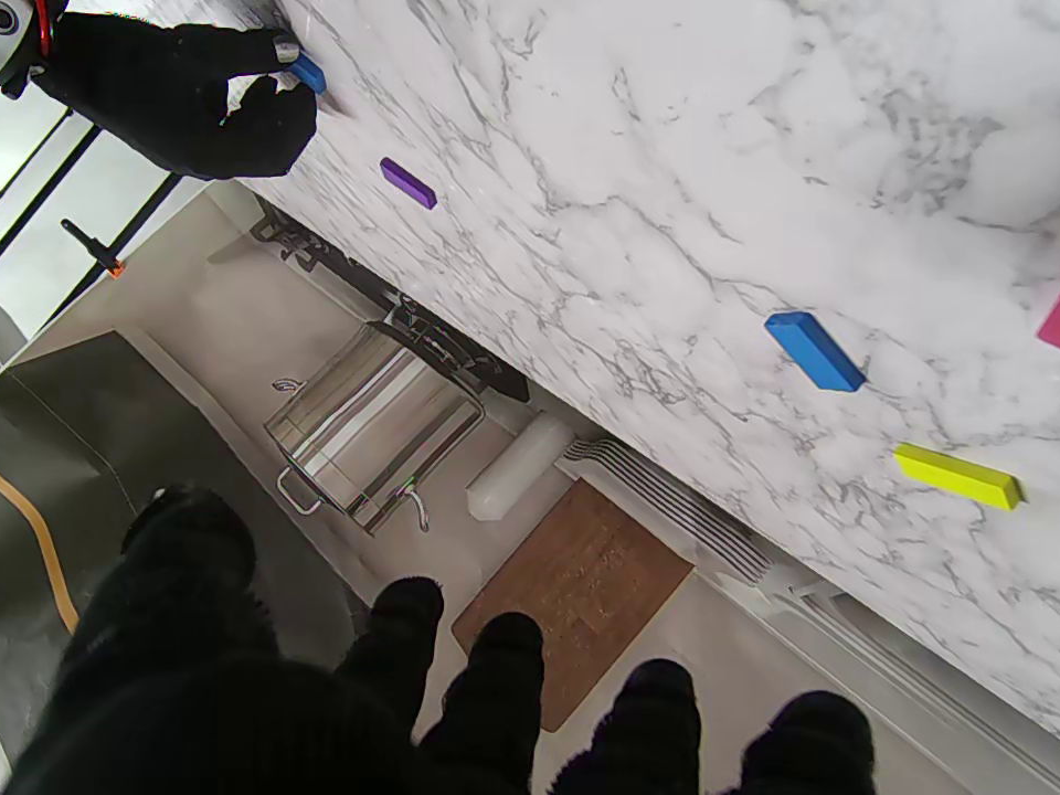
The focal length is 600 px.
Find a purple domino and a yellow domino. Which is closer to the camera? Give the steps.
Purple domino: pixel (393, 172), depth ~ 41.9 cm
Yellow domino: pixel (957, 476), depth ~ 25.3 cm
Compare the depths: 25.3 < 41.9
Closer: yellow domino
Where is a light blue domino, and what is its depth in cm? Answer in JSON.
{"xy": [796, 329], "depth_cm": 24.5}
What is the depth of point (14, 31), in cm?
28.0
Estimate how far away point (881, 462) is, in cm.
30.5
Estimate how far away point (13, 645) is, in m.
0.865
